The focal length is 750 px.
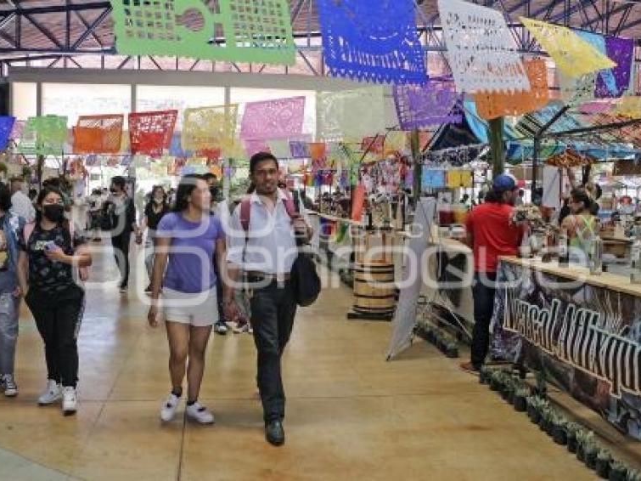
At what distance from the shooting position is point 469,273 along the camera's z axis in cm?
713

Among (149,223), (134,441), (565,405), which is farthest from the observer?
(149,223)

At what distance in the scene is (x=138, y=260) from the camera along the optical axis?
51.2 feet

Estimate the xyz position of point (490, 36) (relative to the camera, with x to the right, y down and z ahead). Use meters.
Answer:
(1.30, -1.56, 5.75)

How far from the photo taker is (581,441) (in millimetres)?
4154

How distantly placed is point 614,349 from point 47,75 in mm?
28631

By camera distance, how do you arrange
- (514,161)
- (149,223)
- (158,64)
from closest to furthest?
(149,223), (514,161), (158,64)

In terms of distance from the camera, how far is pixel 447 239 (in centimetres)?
840

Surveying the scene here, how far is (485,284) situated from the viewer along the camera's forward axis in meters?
5.90

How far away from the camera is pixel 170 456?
160 inches

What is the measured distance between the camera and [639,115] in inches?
455

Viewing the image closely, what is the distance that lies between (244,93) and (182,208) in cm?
2647

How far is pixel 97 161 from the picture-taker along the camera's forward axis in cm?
2692

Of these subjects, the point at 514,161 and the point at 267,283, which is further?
the point at 514,161

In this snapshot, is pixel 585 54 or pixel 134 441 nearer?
pixel 134 441

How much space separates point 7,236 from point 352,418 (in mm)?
2614

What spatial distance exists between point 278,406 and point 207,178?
3.15m

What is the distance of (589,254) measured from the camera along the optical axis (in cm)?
515

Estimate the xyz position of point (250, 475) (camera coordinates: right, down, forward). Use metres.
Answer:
(-0.36, 1.20, 3.82)

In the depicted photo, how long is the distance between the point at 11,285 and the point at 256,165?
1979mm

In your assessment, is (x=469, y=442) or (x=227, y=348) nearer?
(x=469, y=442)

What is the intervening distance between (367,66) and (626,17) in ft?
62.5

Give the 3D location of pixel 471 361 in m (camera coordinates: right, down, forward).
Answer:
(1.24, 0.99, 6.16)
